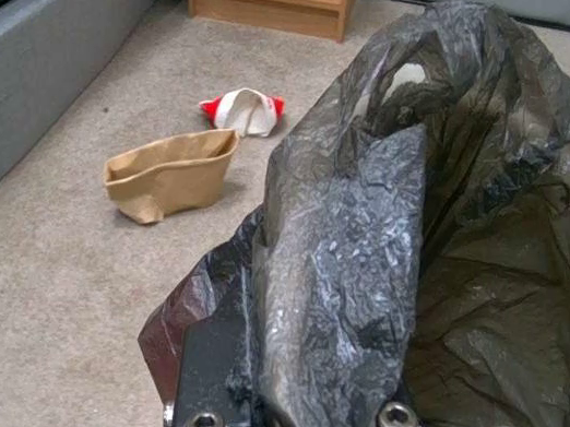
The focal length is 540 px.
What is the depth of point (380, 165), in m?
0.145
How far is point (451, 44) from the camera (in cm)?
15.5
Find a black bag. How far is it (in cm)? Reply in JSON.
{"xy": [408, 230], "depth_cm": 13.3}
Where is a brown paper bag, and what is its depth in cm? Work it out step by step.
Location: (168, 177)
Edge pixels: (108, 197), (233, 157)
Size in the image = sqrt((233 - 108)**2 + (197 - 157)**2) = 131 px
Real size ~ 17.4 cm
Distance = focal length * real size / size in the image = 540 * 17.4 / 131 = 71.7 cm
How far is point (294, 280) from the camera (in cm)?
13.1
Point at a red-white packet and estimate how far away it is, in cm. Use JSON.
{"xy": [242, 108], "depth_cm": 85.1}
